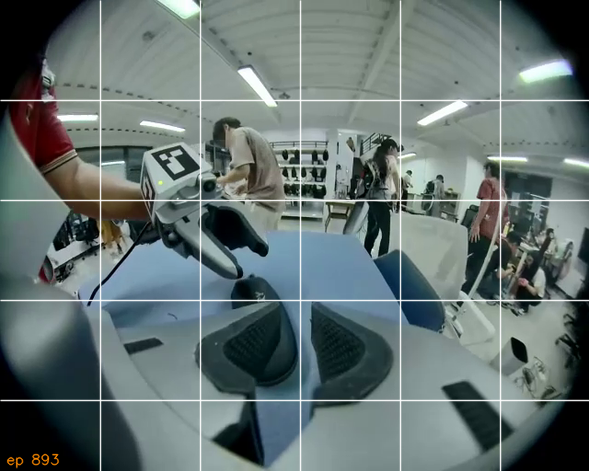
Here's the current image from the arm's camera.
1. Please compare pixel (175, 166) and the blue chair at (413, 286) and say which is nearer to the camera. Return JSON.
{"value": "pixel (175, 166)"}
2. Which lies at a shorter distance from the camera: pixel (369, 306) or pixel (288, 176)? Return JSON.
{"value": "pixel (369, 306)"}
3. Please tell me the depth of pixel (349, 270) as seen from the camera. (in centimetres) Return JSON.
{"value_cm": 33.3}
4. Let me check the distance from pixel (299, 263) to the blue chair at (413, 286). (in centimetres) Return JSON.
{"value_cm": 27.9}
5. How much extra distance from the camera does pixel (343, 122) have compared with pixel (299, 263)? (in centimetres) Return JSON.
{"value_cm": 270.6}
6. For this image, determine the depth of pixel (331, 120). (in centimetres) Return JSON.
{"value_cm": 311.0}
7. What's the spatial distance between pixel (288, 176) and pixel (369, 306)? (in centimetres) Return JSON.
{"value_cm": 356.3}
